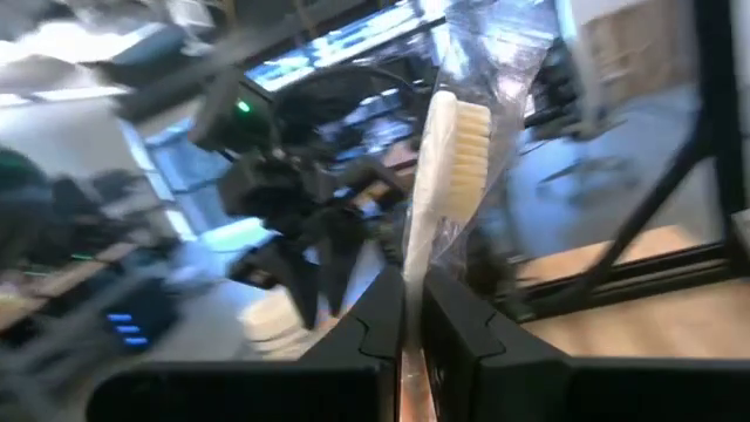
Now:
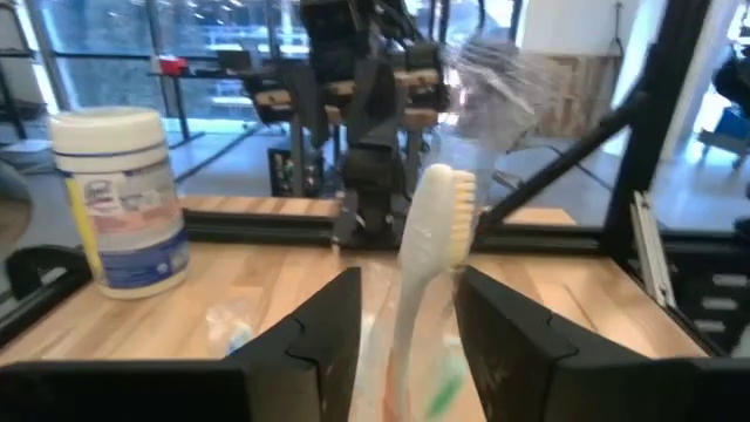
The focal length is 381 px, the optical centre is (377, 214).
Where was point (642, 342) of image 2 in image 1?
out of view
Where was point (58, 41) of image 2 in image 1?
[178, 179]
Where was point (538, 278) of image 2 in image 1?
[665, 322]
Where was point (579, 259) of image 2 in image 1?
[706, 289]
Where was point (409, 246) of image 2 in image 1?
moved
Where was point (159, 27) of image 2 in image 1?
hidden
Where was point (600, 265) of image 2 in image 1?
[732, 291]
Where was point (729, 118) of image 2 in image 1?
out of view
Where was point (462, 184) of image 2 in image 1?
moved
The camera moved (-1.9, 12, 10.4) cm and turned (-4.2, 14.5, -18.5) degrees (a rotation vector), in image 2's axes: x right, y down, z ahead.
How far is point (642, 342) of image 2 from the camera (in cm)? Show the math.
Same point in image 1: out of view, so can't triangulate
Depth ≈ 40.4 cm
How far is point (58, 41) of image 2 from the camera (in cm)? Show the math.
Same point in image 1: (178, 179)
Lens distortion: small
Corrected for the turn = (178, 179) rotated by (4.2, -14.5, 18.5) degrees = (63, 50)
Shift in y = 50 - 41 = 9 px, too small to triangulate
Depth ≈ 425.5 cm
